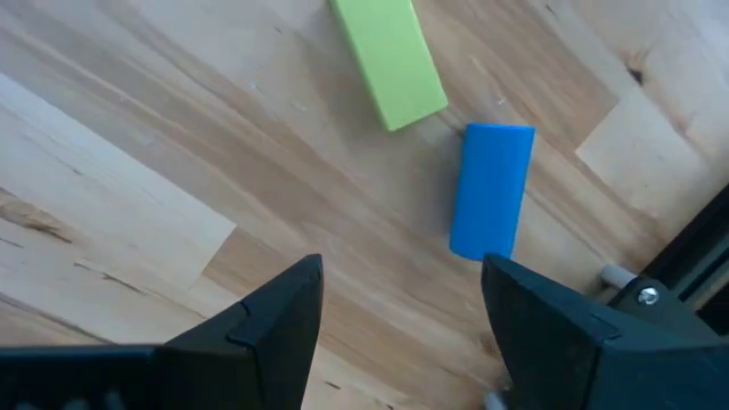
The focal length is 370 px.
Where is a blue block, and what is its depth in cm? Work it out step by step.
Position in the image: (497, 144)
Opposite edges: (479, 259), (501, 126)
Span in pixels = √((501 - 479)² + (259 - 126)²) = 135 px
Physical span ≈ 6.1 cm
Distance from the camera = focal length × physical span / span in pixels = 370 × 6.1 / 135 = 16.7 cm
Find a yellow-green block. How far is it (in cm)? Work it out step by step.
Position in the image: (381, 26)
Opposite edges: (360, 66), (424, 39)
Span in pixels = √((424 - 360)² + (66 - 39)²) = 69 px
Physical span ≈ 2.8 cm
Distance from the camera = focal length × physical span / span in pixels = 370 × 2.8 / 69 = 15.0 cm
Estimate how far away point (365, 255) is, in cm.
18.9
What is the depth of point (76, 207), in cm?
16.6
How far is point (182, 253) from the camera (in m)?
0.177
